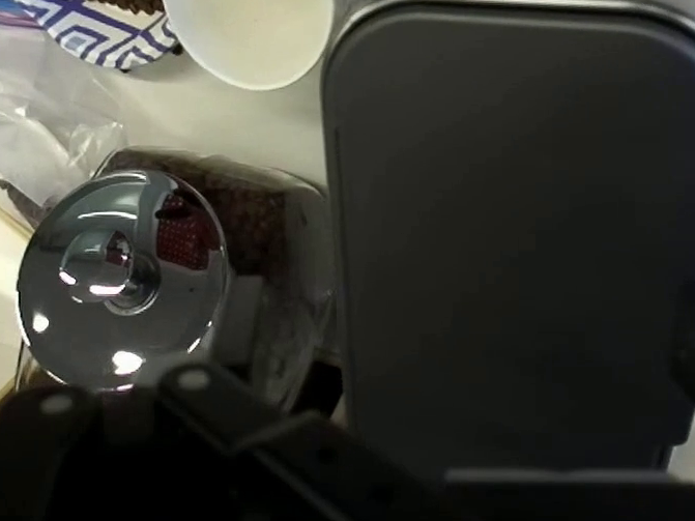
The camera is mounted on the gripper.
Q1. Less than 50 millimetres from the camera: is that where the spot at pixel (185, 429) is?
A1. No.

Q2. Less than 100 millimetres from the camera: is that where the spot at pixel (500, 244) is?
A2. No.

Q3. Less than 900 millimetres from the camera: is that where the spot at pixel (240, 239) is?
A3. Yes.

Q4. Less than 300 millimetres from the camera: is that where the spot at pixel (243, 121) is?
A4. No.

